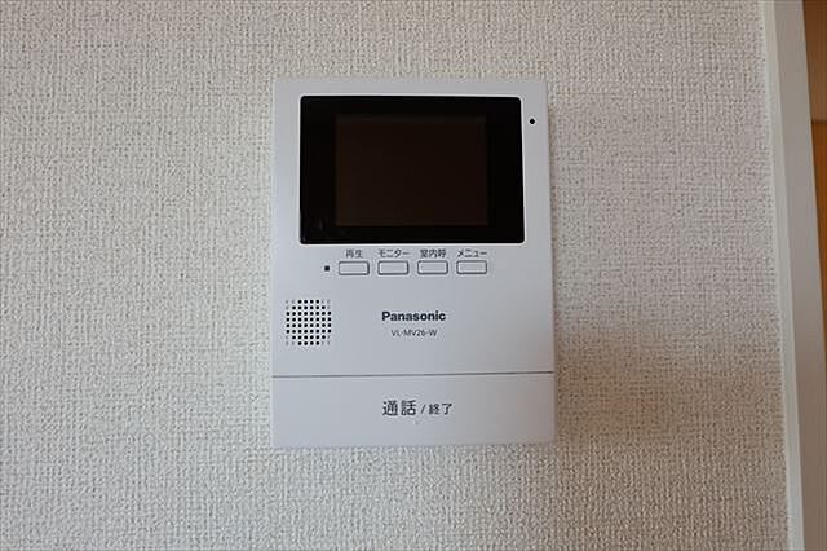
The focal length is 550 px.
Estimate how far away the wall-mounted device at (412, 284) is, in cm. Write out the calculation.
Endpoints: (412, 79), (412, 444)
Actual span ≈ 17.8 cm
Span in the image = 444 - 79 = 365 px
Depth = focal length * actual span / span in the image = 550 * 17.8 / 365 = 26.8 cm
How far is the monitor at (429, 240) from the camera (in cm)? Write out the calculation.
Endpoints: (412, 79), (412, 444)
Actual span ≈ 17.8 cm
Span in the image = 444 - 79 = 365 px
Depth = focal length * actual span / span in the image = 550 * 17.8 / 365 = 26.8 cm
